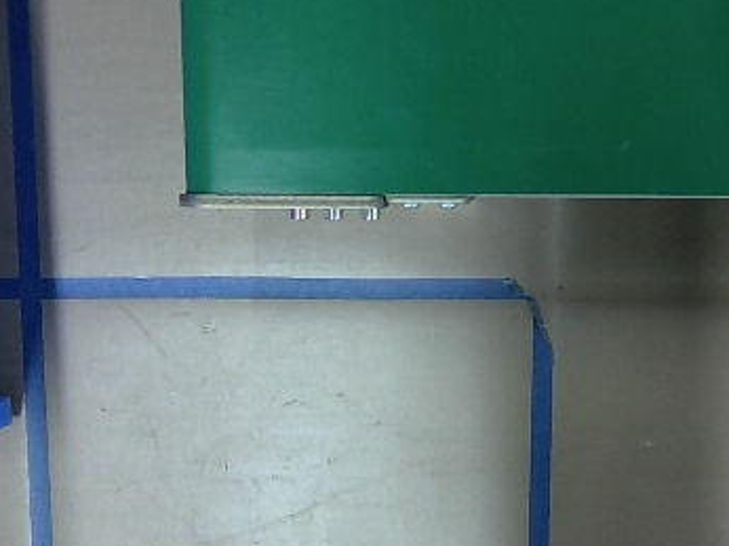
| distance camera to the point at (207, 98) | 393 mm |
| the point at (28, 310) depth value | 482 mm |
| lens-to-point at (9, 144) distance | 475 mm |
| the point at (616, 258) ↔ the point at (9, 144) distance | 286 mm |
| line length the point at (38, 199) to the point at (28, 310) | 53 mm |
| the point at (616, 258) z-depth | 449 mm |
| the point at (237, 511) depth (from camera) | 481 mm |
